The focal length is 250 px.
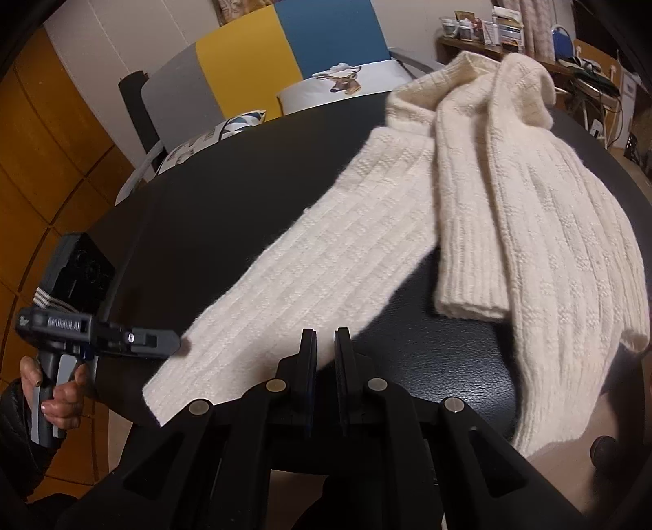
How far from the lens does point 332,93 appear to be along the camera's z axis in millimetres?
654

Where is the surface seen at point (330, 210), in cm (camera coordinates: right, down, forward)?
(0.8, -5.9, 23.5)

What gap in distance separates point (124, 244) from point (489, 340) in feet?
1.843

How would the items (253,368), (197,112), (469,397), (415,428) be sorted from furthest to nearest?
1. (197,112)
2. (253,368)
3. (469,397)
4. (415,428)

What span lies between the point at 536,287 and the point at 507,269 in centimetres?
2.6

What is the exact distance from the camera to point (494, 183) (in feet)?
0.515

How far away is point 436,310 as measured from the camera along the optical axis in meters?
0.156

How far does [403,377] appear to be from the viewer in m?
0.142

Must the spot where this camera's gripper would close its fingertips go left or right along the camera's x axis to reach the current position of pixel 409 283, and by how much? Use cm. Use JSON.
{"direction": "right", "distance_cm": 6.2}

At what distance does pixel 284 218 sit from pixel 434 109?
0.252m

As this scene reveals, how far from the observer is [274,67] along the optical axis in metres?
0.727

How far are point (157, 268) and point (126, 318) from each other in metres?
0.085

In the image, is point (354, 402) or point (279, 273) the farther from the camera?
point (279, 273)

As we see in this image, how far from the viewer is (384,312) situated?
169 mm

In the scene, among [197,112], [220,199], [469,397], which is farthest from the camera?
[197,112]

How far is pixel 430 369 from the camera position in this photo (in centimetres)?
13.9

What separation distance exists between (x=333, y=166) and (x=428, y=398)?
262 mm

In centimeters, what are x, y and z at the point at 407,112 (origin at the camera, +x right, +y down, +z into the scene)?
(11.0, -20.6, 26.3)

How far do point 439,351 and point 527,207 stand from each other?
0.126 m

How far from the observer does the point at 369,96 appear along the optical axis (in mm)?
392

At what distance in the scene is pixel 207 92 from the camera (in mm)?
783

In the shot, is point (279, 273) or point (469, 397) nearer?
point (469, 397)

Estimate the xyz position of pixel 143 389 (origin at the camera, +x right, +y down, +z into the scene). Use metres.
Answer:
(-0.185, 0.121, 0.189)

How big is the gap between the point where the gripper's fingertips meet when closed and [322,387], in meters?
0.043

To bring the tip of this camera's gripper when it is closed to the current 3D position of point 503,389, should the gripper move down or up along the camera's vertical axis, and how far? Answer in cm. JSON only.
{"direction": "down", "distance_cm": 3.7}

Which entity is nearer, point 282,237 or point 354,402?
point 354,402

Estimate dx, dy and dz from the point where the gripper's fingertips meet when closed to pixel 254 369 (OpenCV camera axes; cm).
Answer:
(-5.1, 3.5, 4.1)
